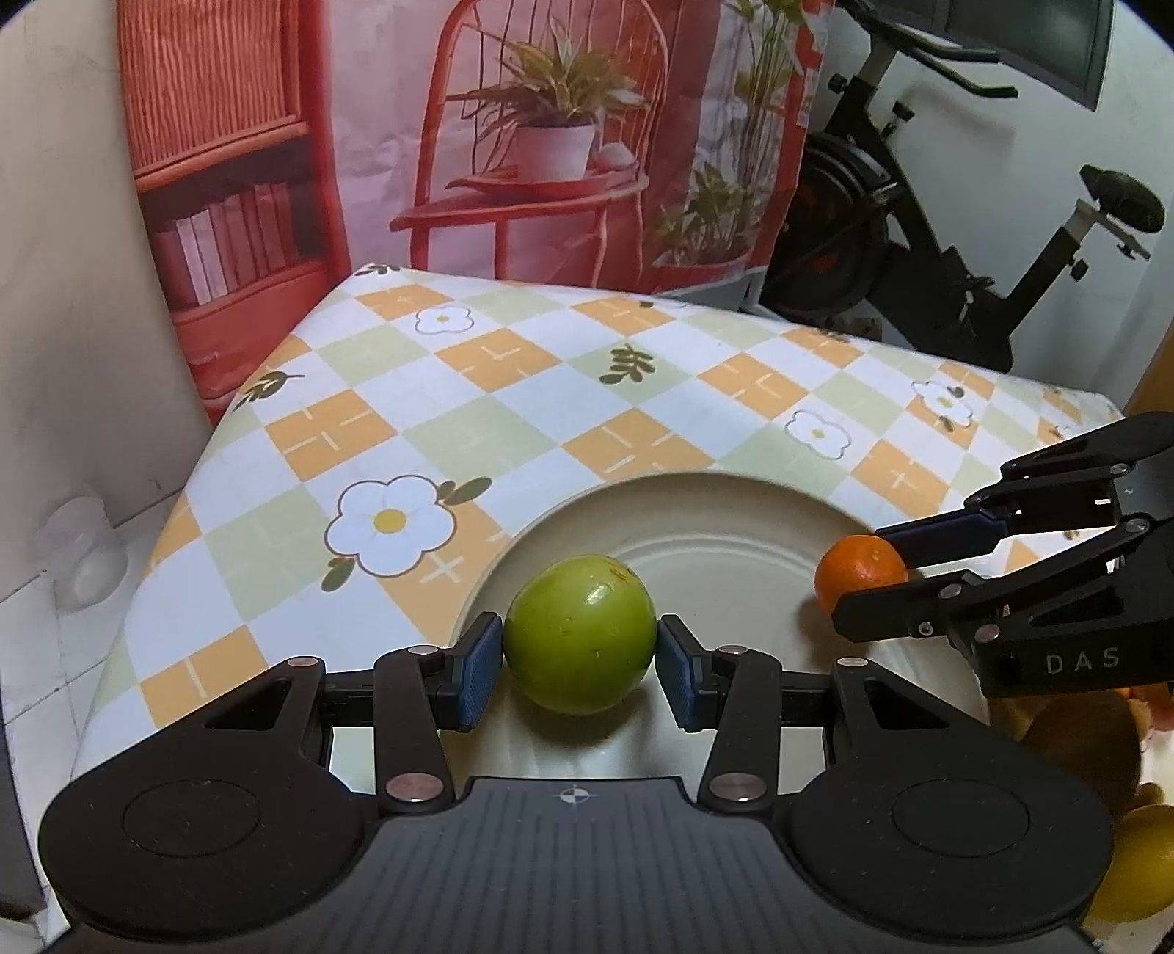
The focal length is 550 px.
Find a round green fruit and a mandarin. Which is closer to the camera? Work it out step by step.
Round green fruit: at (580, 644), depth: about 13.9 cm
Mandarin: at (858, 572), depth: about 17.5 cm
Compare the depths: 13.9 < 17.5
Closer: round green fruit
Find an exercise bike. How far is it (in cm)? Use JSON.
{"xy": [932, 284], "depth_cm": 99.8}
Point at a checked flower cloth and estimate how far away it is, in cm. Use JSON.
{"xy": [513, 411], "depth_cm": 28.4}
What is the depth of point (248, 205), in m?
0.43
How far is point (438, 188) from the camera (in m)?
0.58
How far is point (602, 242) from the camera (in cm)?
82.3
